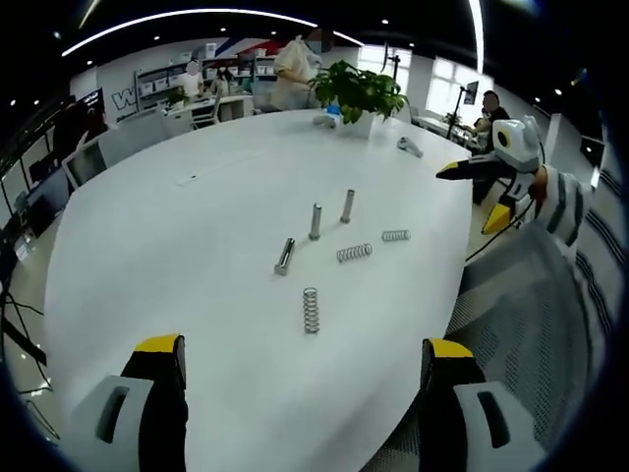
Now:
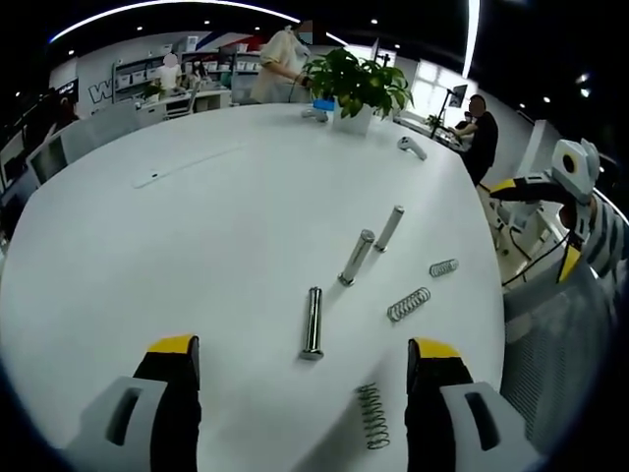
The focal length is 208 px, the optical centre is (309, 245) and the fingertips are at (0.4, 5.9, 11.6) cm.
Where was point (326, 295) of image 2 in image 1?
[297, 244]
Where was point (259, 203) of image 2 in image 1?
[270, 194]
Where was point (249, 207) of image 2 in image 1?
[262, 197]
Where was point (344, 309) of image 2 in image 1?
[309, 253]
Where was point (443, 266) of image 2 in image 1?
[396, 234]
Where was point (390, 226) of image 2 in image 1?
[348, 203]
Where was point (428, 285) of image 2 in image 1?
[373, 243]
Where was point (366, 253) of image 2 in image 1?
[320, 216]
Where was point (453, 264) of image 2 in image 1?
[407, 234]
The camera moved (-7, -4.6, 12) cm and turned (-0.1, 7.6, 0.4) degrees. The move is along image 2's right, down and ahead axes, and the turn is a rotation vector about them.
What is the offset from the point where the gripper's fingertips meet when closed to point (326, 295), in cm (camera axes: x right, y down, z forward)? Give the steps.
Same point in image 1: (297, 244)
Lens distortion: small
Without the rotation = (297, 244) rotated by (0.1, -7.6, -0.4) degrees = (269, 244)
Disparity in x = 269 - 326 = -57 px
Pixels from centre = 269 - 309 = -40 px
Depth = (focal length · move right - pixels from centre · move ahead) / disparity = (208 · (-7) - (-40) · 12) / (-57) = (-1456 - (-480)) / (-57) = -976 / (-57) = 17.1 cm
Right of the camera ≈ 1.4 cm
Down from the camera ≈ 4.3 cm
From the fingertips = (right, down, depth) - fingertips = (1.4, 4.3, 17.1) - (0.4, 5.9, 11.6) = (1.0, -1.6, 5.5) cm
Between the fingers? no
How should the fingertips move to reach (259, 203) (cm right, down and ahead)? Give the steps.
Same point in image 1: (270, 194)
Lens distortion: too large to triangulate
Estimated depth ≈ 26.4 cm
Right of the camera ≈ -6.4 cm
Down from the camera ≈ -5.6 cm
From the fingertips = (right, down, depth) - fingertips = (-6.4, -5.6, 26.4) - (0.4, 5.9, 11.6) = (-6.8, -11.5, 14.8) cm
Between the fingers? no
